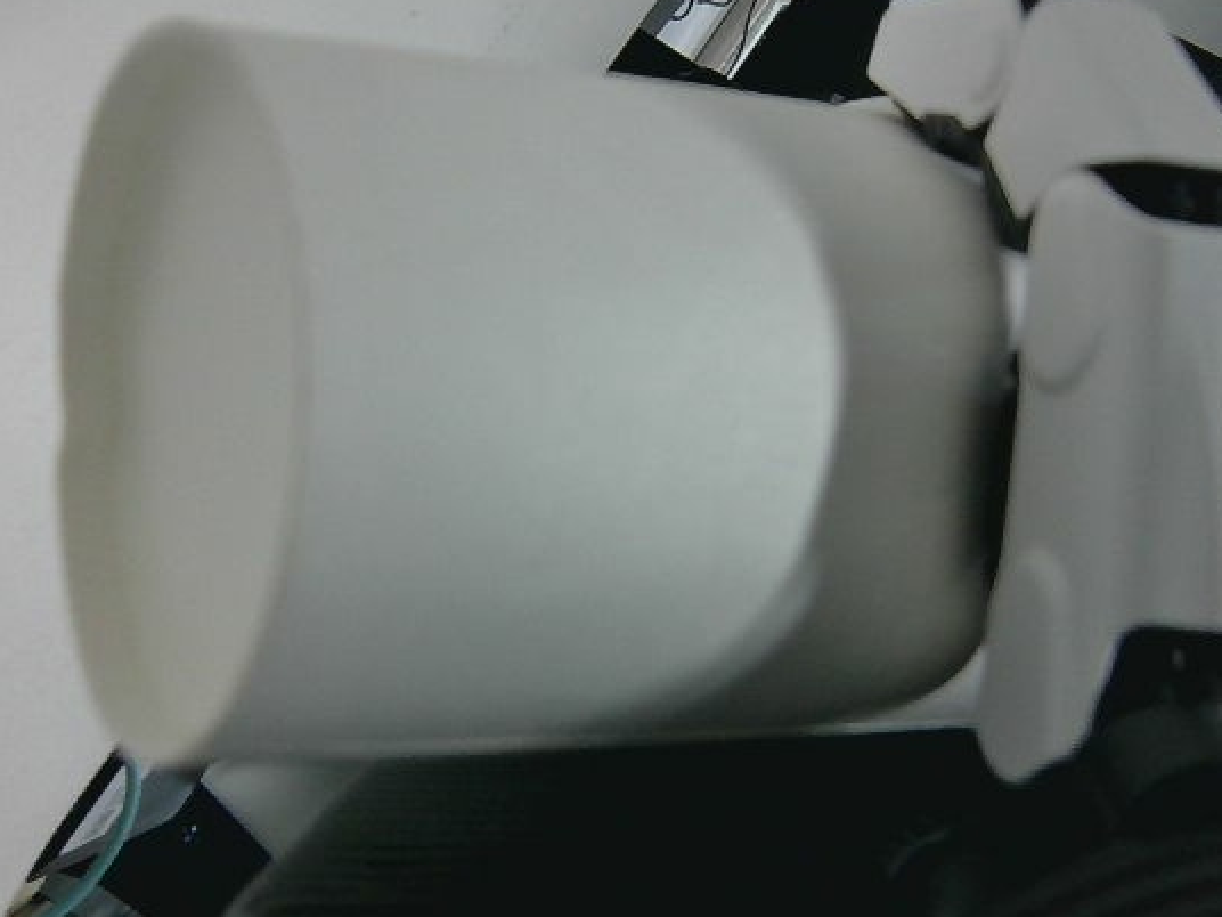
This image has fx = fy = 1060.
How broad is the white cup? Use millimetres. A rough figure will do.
63
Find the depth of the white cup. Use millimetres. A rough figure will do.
84
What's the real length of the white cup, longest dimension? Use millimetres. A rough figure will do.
92
